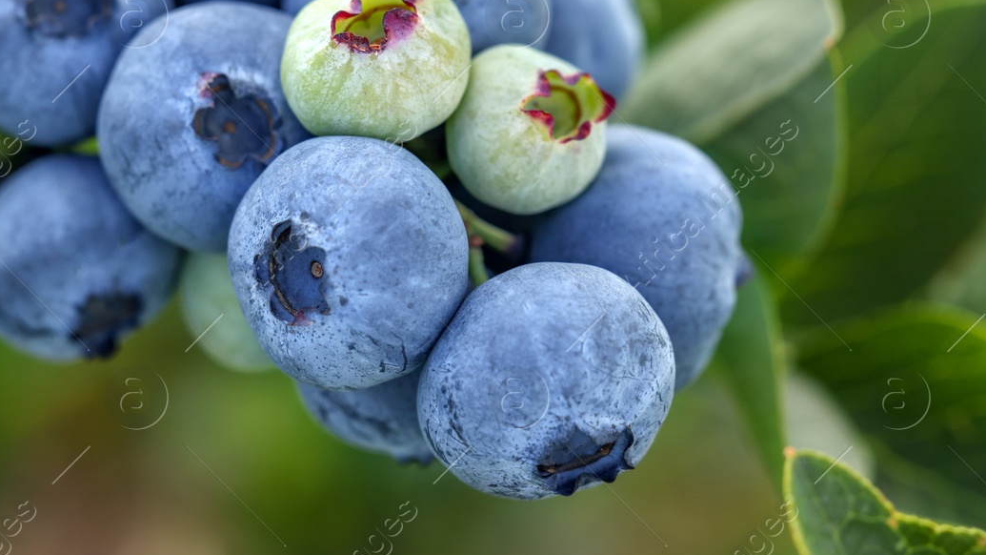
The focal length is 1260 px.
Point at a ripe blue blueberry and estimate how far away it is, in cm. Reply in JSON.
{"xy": [658, 237], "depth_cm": 8.2}
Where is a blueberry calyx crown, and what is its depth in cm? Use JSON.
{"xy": [292, 274], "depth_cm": 7.5}
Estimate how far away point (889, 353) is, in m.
0.116
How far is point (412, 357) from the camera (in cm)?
7.6
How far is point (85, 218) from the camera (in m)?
0.091
